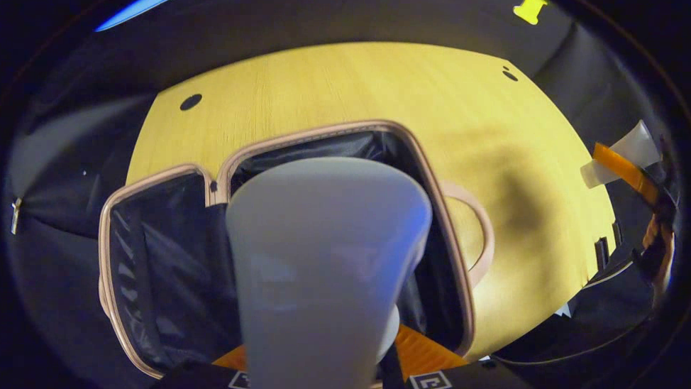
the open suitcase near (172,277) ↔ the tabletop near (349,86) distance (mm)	431
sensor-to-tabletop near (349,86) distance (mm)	367
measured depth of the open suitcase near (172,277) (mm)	199
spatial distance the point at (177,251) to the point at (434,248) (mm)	291
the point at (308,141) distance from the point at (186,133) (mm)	278
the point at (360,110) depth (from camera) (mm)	344
